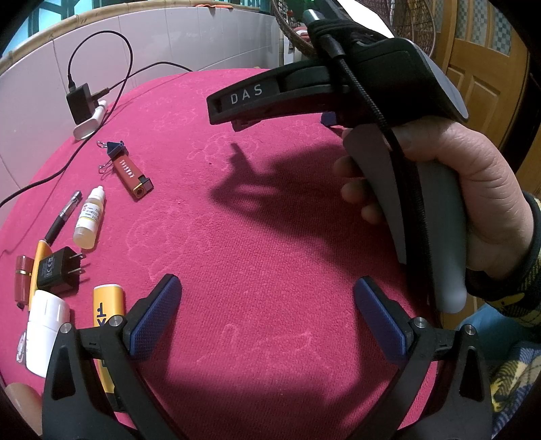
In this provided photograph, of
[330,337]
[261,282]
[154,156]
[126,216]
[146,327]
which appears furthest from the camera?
[154,156]

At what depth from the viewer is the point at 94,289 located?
0.09 metres

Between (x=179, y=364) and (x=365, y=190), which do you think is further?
(x=365, y=190)

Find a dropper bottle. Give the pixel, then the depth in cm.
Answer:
(90, 218), 12.1 cm

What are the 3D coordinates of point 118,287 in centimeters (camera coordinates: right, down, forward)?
(-9.2, 4.1, 10.0)

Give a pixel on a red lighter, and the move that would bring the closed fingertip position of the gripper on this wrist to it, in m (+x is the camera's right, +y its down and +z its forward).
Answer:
(133, 175), offset (-0.122, -0.077, 0.027)

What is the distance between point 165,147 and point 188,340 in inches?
7.53

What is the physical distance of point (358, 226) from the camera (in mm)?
139

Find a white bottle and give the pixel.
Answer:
(46, 325)

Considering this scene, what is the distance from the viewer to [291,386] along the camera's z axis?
0.08m

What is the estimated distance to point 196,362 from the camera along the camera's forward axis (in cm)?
8.8

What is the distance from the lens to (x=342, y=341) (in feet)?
0.31

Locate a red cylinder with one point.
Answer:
(23, 283)

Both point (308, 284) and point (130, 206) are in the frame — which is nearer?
point (308, 284)

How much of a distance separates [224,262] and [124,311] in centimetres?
7.5

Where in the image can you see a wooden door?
(480, 74)

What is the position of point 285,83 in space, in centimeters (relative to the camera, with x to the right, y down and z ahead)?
(0.8, -6.0, 7.7)

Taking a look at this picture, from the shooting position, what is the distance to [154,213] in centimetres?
14.5

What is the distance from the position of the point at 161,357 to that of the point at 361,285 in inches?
4.61

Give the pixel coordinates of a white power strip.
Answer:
(88,127)

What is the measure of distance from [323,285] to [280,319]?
32mm

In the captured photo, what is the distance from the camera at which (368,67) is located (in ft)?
0.20

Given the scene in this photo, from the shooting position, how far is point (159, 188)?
0.16 meters
